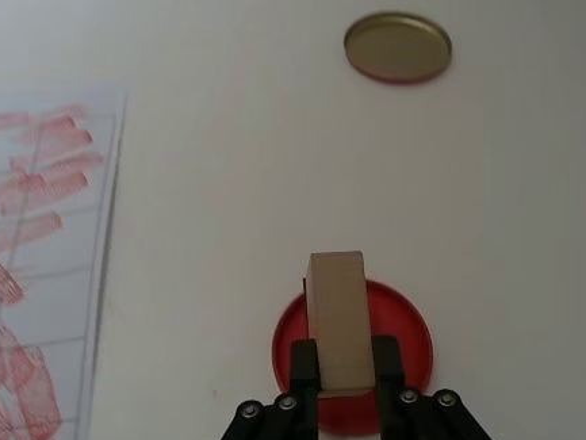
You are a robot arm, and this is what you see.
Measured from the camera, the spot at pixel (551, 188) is 26 cm away.
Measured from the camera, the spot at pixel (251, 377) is 22 cm away.
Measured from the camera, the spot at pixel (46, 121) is 30 cm away.
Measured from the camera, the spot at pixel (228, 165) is 28 cm away.
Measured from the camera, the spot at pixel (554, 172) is 27 cm away.
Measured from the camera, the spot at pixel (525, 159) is 27 cm away.
